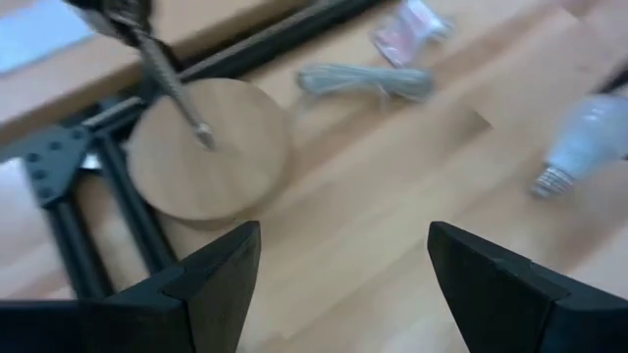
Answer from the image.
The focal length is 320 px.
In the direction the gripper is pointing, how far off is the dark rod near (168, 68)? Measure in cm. 10.1 cm
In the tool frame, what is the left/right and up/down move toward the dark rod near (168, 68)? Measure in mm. left by 98 mm, up by 53 mm
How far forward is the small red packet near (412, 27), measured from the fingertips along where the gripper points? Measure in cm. 27.6 cm
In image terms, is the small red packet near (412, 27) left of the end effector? no
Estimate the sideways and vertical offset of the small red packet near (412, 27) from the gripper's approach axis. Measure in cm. right by 9.1 cm, up by 9.2 cm
